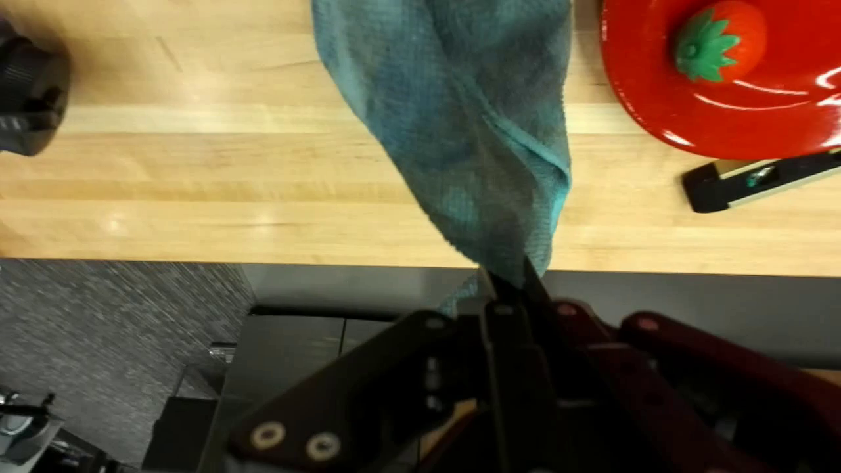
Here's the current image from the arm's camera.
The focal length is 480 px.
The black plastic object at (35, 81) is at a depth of 281 mm.
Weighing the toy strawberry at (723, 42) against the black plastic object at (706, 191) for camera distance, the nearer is the toy strawberry.
